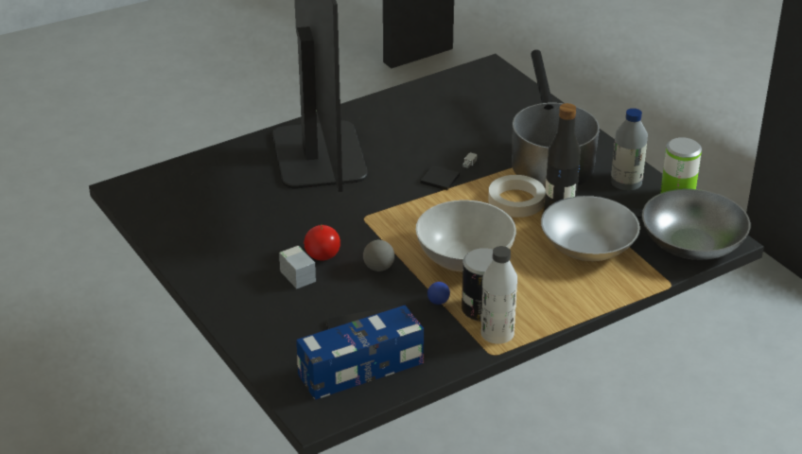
Find the real distance, not the image one, between the ball at (439, 293) and the spot at pixel (364, 340). Taking depth into account, the ball at (439, 293) and the spot at pixel (364, 340) are 0.22 meters apart.
What's the depth to the ball at (439, 293)? The ball at (439, 293) appears at a camera distance of 2.55 meters.
Next, the distance between the bottle at (498, 298) and the spot at pixel (28, 158). Measured in 3D, the distance from the bottle at (498, 298) to the spot at pixel (28, 158) is 2.53 meters.
What's the camera depth reading for the bottle at (498, 298)? The distance from the camera to the bottle at (498, 298) is 2.43 meters.
Between the spot at pixel (305, 340) and the pot at (544, 130), which is nearer the lens? Out of the pot at (544, 130) and the spot at pixel (305, 340), closest to the camera is the spot at pixel (305, 340).
